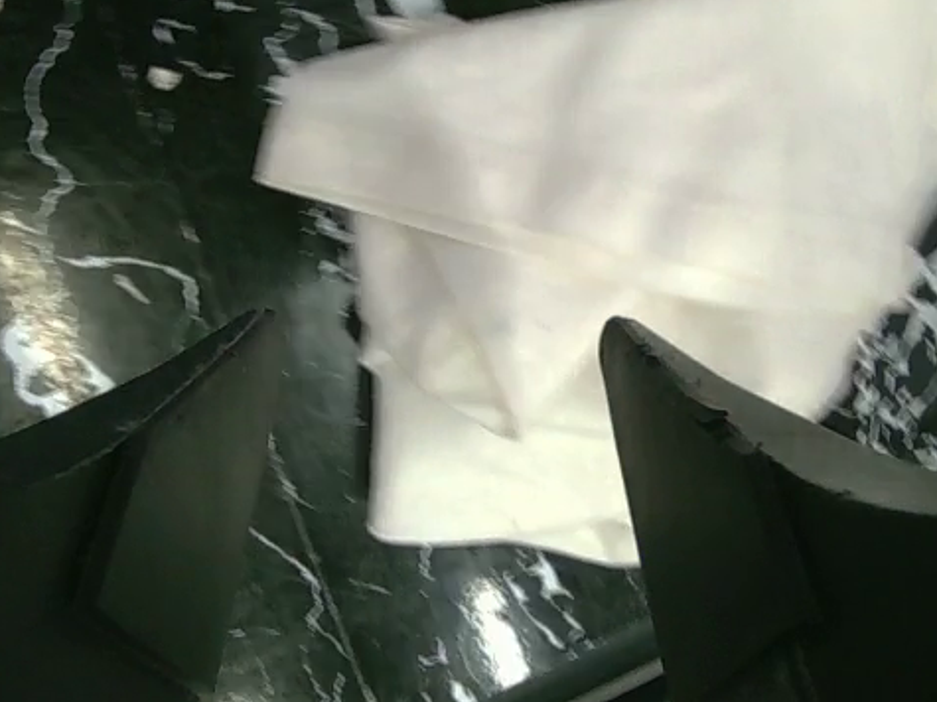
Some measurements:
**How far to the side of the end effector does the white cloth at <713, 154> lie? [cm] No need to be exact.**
Close to 7 cm right.

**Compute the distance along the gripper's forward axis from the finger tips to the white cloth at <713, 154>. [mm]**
About 66 mm.

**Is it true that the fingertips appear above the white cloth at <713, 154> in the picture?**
No.

